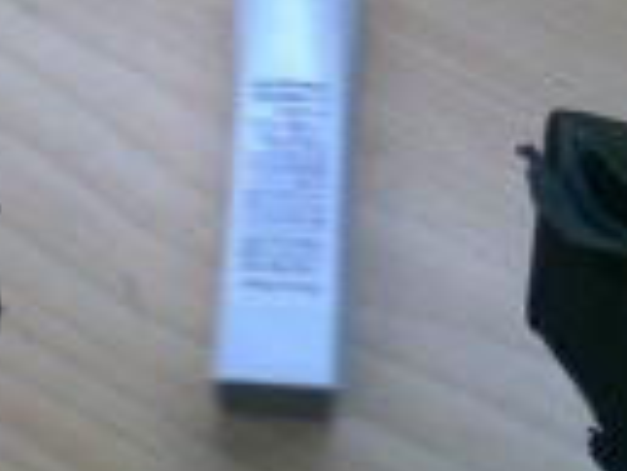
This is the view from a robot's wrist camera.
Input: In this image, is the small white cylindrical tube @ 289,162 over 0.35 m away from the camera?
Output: No.
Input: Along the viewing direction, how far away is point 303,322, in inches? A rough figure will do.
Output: 6 in.
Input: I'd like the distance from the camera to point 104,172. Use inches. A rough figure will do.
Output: 8 in.
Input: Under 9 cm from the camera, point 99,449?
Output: No.
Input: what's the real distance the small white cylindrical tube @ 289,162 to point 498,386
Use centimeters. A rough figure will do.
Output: 5 cm.
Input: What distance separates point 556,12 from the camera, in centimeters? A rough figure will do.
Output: 22 cm.
